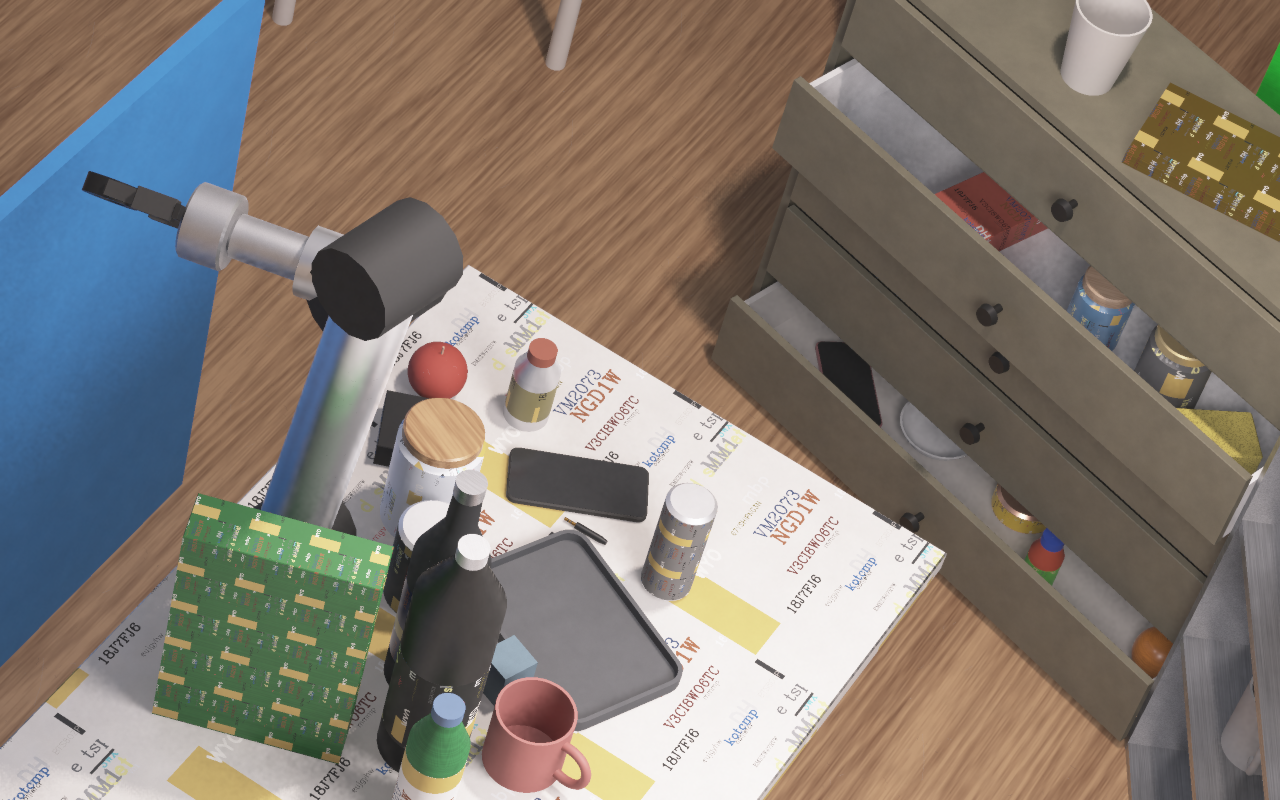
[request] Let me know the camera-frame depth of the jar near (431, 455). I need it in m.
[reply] 3.73
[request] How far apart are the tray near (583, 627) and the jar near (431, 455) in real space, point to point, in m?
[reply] 0.24
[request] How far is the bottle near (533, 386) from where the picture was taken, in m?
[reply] 3.91
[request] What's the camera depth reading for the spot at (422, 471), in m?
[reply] 3.75
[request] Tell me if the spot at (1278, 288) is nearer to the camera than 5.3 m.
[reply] Yes
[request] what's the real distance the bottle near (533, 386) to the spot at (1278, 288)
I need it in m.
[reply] 0.90
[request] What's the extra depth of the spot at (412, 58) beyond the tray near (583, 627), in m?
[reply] 1.39
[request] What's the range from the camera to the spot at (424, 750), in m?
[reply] 3.51
